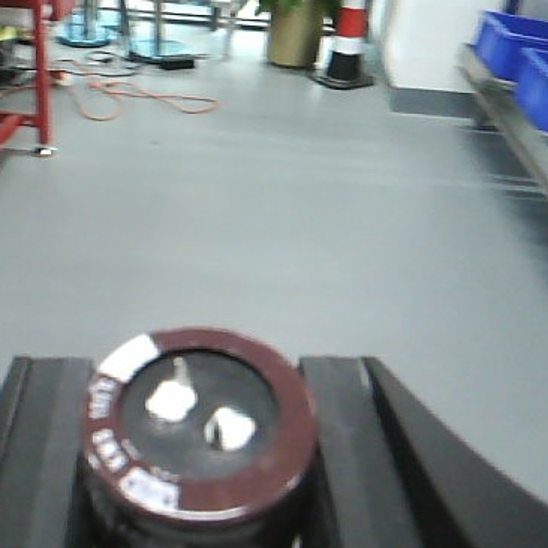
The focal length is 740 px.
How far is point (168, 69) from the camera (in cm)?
341.4
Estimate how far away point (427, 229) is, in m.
2.221
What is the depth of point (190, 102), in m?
3.086
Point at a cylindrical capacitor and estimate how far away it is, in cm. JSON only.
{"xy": [199, 436], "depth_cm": 9.5}
